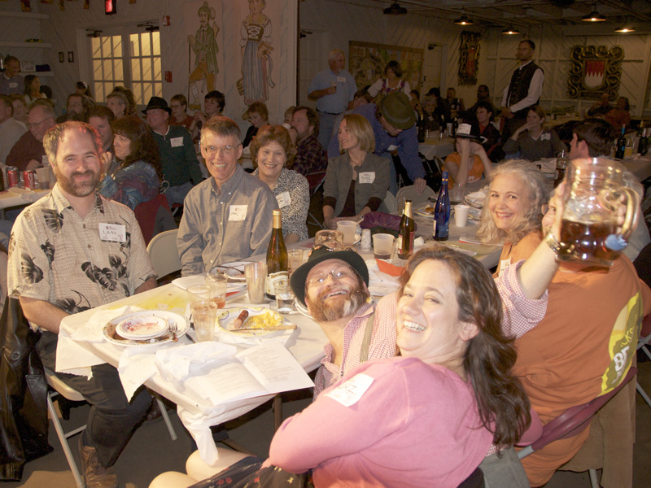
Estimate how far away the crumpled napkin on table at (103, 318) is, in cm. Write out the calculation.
Endpoints: (71, 338), (141, 309)
True size ≈ 27.4 cm
Size in the image = √((141 − 71)² + (338 − 309)²) = 76 px
Focal length ≈ 490 px
Depth = focal length × true size / size in the image = 490 × 27.4 / 76 = 176.7 cm
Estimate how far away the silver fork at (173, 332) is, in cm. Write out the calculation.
Endpoints: (172, 321), (173, 341)
True size ≈ 7.2 cm
Size in the image = √((173 − 172)² + (341 − 321)²) = 20 px
Depth = focal length × true size / size in the image = 490 × 7.2 / 20 = 176.4 cm
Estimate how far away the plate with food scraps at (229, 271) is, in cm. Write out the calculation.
Endpoints: (209, 271), (253, 262)
True size ≈ 20.6 cm
Size in the image = √((253 − 209)² + (271 − 262)²) = 45 px
Depth = focal length × true size / size in the image = 490 × 20.6 / 45 = 224.3 cm
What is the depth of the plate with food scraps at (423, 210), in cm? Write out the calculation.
Endpoints: (413, 212), (434, 212)
True size ≈ 15.1 cm
Size in the image = 434 − 413 = 21 px
Depth = focal length × true size / size in the image = 490 × 15.1 / 21 = 352.3 cm
